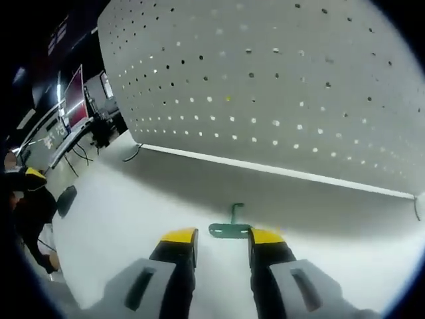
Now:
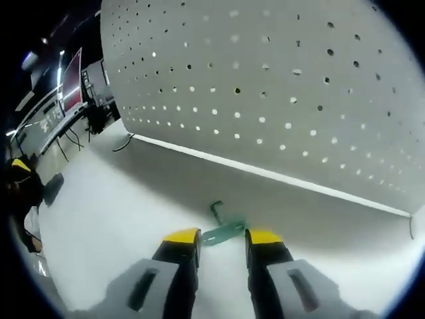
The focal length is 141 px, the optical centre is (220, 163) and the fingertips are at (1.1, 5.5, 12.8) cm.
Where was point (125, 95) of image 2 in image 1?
[131, 108]
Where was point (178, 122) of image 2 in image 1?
[183, 130]
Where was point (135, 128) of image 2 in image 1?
[142, 138]
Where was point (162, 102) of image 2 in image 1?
[166, 112]
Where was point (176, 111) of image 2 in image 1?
[180, 120]
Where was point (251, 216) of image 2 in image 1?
[261, 212]
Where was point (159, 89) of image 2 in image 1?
[162, 101]
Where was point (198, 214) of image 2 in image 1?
[213, 212]
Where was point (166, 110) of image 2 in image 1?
[171, 120]
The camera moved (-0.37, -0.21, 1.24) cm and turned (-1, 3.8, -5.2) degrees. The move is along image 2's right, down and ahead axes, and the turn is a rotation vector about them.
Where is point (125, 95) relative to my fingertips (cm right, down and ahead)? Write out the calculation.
In image 1: (131, 108)
Lens distortion: too large to triangulate
Depth by eye ≈ 18.7 cm
Right of the camera ≈ -17.2 cm
Down from the camera ≈ -12.2 cm
Offset = (right, down, depth) - fingertips = (-17.2, -12.2, 18.7) - (1.1, 5.5, 12.8) = (-18.3, -17.7, 5.9) cm
Between the fingers? no
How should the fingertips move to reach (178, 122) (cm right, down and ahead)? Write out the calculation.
In image 1: (183, 130)
Lens distortion: small
Corrected for the turn = (183, 130) rotated by (1, -3.8, 5.2) degrees = (176, 123)
Shift in x = 176 - 178 = -2 px, too small to triangulate
Depth by eye ≈ 17.9 cm
Right of the camera ≈ -5.7 cm
Down from the camera ≈ -5.5 cm
Offset = (right, down, depth) - fingertips = (-5.7, -5.5, 17.9) - (1.1, 5.5, 12.8) = (-6.8, -11.0, 5.1) cm
Between the fingers? no
